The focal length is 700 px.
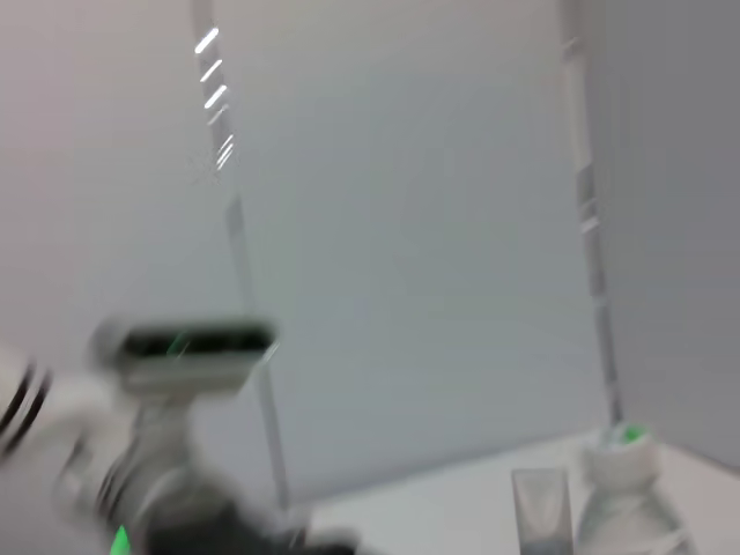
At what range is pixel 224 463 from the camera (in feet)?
2.588

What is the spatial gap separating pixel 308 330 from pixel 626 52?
450mm

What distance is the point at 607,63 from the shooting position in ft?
2.530

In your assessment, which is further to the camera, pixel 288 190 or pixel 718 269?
pixel 288 190

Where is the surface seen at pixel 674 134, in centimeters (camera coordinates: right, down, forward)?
(28.4, -13.8, 67.6)

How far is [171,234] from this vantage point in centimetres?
75.3

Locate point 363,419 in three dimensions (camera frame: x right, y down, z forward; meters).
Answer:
(-0.016, 0.162, 0.809)

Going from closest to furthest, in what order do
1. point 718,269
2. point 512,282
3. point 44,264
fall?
1. point 718,269
2. point 44,264
3. point 512,282

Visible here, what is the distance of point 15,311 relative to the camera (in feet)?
2.395

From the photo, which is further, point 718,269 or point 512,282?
point 512,282

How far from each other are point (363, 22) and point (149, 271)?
1.163 ft

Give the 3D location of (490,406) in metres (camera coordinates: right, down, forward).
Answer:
(0.134, 0.151, 0.830)

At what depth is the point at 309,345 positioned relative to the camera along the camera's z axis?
2.599ft

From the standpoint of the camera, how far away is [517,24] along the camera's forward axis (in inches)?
31.36

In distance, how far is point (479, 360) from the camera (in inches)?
32.43

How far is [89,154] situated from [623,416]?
67.3cm

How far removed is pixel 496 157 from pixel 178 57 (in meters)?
0.363

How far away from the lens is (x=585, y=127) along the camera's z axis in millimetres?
821

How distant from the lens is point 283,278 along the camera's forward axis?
2.560 ft

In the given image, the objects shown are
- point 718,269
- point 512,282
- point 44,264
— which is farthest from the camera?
point 512,282

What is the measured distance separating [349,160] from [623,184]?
0.302 meters

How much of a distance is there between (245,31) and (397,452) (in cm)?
49.7

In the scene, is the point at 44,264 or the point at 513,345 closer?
the point at 44,264
